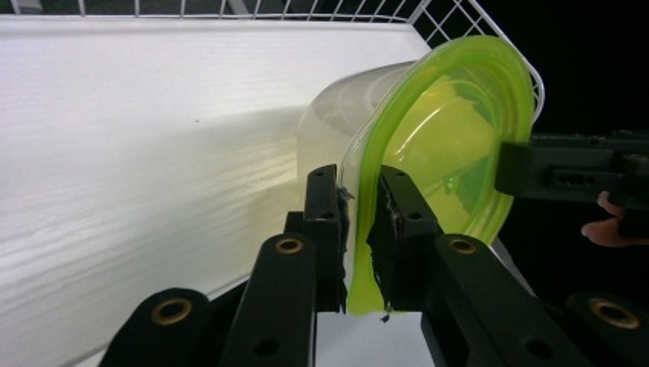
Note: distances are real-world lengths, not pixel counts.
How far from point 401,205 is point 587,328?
0.130 feet

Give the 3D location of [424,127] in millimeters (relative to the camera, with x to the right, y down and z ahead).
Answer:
(43, -24, 143)

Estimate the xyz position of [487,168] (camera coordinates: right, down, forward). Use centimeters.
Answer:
(7.5, -0.7, 15.3)

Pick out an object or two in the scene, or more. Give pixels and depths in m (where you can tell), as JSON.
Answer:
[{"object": "green lid", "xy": [452, 130], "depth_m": 0.146}, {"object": "white floor", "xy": [152, 115]}]

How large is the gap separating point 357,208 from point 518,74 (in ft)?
0.280

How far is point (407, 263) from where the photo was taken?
0.250 feet

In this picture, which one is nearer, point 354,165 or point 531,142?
point 354,165

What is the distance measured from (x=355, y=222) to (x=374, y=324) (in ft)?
1.047

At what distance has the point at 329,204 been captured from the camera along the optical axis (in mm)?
84

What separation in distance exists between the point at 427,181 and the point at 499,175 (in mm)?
34

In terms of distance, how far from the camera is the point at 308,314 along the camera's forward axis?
0.052 meters

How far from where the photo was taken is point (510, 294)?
0.055 metres

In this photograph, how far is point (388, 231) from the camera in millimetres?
80

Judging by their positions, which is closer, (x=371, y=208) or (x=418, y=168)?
(x=371, y=208)

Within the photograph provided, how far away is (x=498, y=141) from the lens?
0.486 ft

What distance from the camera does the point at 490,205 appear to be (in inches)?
6.39

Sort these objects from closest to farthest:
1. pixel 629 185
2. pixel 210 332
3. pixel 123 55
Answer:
pixel 210 332
pixel 629 185
pixel 123 55

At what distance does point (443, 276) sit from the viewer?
0.064 meters
